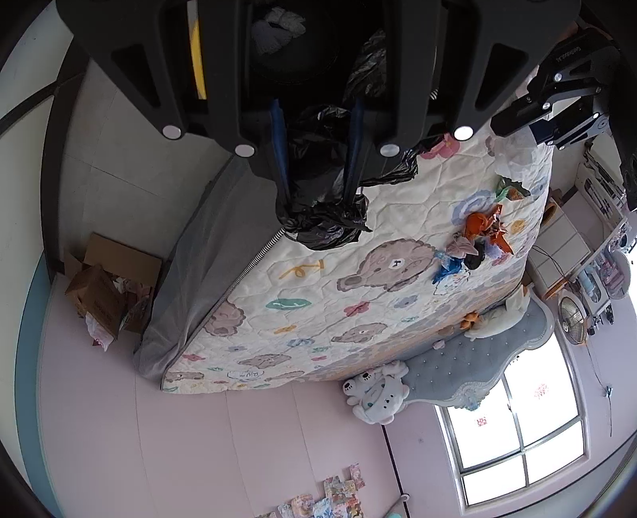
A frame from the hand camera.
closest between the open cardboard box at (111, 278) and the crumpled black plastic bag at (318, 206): crumpled black plastic bag
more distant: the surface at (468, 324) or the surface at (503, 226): surface at (468, 324)
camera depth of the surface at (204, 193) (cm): 85
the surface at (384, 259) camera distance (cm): 49
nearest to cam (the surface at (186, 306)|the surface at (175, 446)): surface at (186, 306)
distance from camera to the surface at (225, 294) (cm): 49
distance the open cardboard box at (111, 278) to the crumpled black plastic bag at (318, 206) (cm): 131
